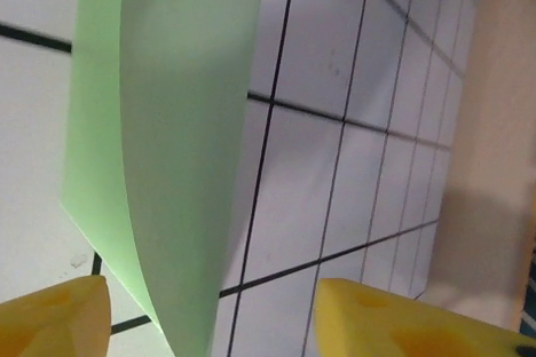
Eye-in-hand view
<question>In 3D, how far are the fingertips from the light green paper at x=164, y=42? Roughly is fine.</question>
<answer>roughly 0.10m</answer>
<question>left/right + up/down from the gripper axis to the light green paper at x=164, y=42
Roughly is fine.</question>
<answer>0.02m left; 0.03m up</answer>
